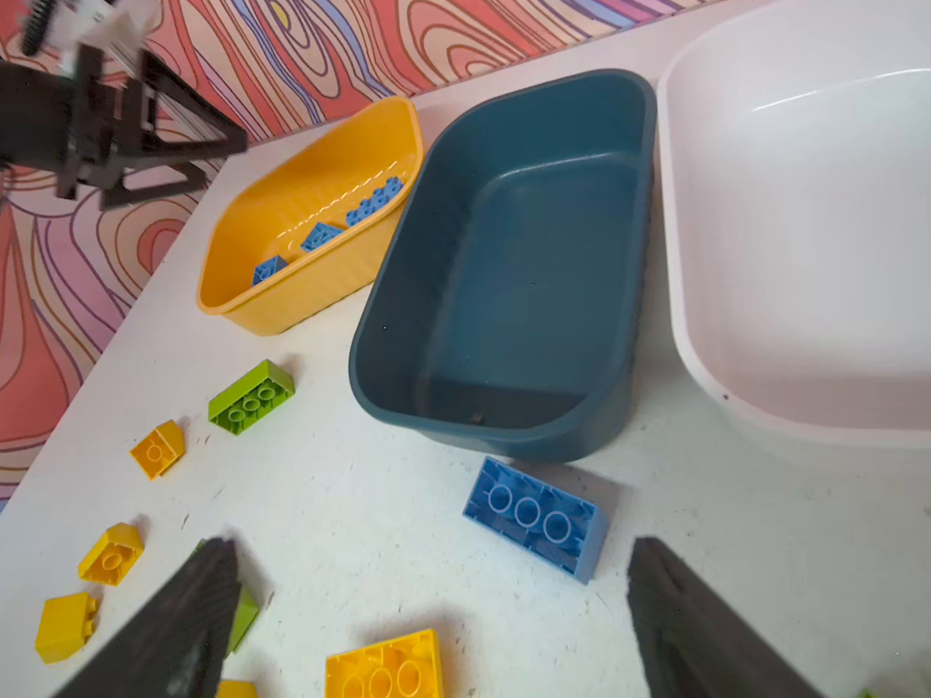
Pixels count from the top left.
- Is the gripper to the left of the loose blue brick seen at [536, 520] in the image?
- Yes
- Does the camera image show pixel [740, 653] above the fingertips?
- No.
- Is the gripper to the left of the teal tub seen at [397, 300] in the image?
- No
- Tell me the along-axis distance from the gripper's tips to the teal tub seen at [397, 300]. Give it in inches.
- 9.2 in in the pointing direction.
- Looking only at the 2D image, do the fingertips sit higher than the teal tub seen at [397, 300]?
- No.
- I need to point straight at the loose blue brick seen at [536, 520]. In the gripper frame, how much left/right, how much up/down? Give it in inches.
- It's 2.2 in to the right and 4.7 in down in the gripper's frame.
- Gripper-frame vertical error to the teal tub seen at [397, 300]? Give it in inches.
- For the arm to point straight at the teal tub seen at [397, 300], its up/down shift in the gripper's frame is 2.9 in down.
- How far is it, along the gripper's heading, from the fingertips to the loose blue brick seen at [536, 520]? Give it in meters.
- It's 0.105 m.
